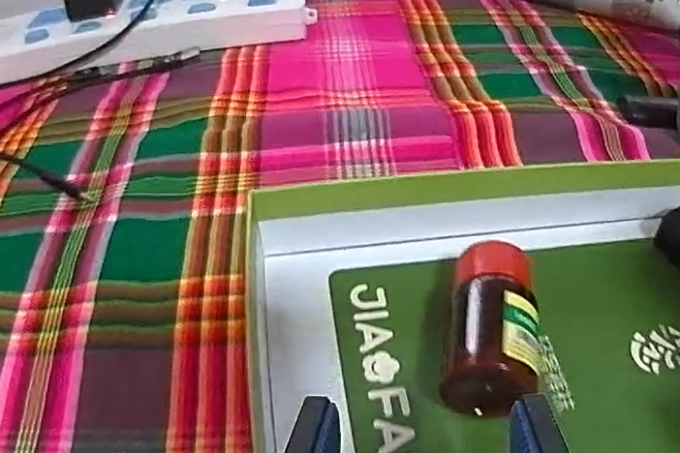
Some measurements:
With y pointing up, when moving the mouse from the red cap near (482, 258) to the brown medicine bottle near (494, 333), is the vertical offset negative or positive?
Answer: negative
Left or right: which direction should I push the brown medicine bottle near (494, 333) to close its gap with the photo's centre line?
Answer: left
